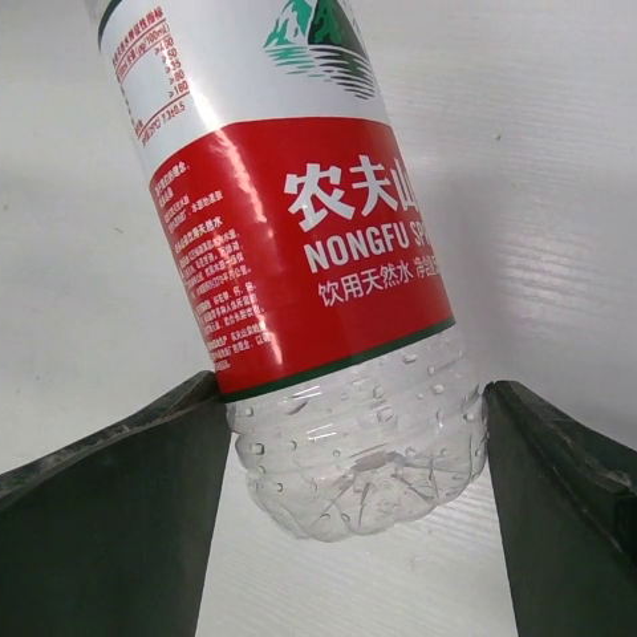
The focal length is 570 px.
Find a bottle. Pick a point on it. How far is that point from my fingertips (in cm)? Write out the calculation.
Where the fingertips would meet: pixel (359, 386), depth ≈ 14.9 cm
Bottle: pixel (266, 140), depth ≈ 11.5 cm
Ahead = object depth − fingertip depth = 11.5 − 14.9 = -3.4 cm
Right of the fingertips ≈ -1.8 cm
Down from the fingertips ≈ -5.4 cm
Straight-line distance = √(ahead² + right² + down²) = √((-3.4)² + (-1.8)² + (-5.4)²) = 6.6 cm
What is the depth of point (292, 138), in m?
0.116
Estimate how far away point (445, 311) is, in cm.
13.1
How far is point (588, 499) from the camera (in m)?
0.078
